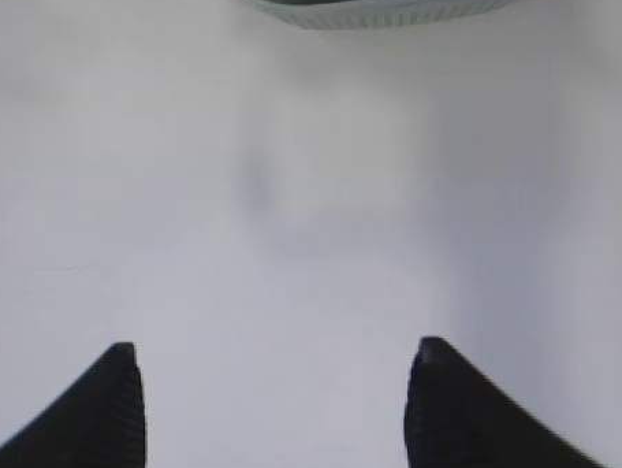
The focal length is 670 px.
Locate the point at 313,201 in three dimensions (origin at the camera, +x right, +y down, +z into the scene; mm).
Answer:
(1, -17, 353)

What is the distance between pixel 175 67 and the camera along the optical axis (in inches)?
14.09

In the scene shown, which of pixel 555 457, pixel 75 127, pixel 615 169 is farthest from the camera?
pixel 75 127

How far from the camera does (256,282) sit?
360mm

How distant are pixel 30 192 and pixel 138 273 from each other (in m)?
0.078

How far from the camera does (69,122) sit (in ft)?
1.205

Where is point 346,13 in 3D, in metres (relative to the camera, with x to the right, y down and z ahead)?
(0.014, -0.089, 0.270)

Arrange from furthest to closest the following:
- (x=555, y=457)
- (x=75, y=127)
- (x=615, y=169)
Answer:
1. (x=75, y=127)
2. (x=615, y=169)
3. (x=555, y=457)

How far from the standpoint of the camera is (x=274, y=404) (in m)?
0.364

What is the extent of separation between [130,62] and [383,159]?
14.7 centimetres

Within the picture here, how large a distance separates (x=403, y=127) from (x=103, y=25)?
0.567 ft

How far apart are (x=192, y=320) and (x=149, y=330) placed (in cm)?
2.5

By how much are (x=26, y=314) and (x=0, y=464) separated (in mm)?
327

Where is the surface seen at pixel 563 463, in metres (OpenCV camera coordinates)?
(0.030, 0.027, 0.082)

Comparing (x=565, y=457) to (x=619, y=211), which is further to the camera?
(x=619, y=211)

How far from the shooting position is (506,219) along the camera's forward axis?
0.342m

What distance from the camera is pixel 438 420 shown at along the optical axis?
104 millimetres

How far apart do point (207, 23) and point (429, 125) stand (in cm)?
12.9

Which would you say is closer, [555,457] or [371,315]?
[555,457]

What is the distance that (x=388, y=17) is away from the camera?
29.3 cm

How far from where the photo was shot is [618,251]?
0.337 metres

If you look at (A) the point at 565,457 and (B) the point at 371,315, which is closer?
(A) the point at 565,457

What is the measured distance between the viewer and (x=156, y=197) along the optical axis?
1.195 ft
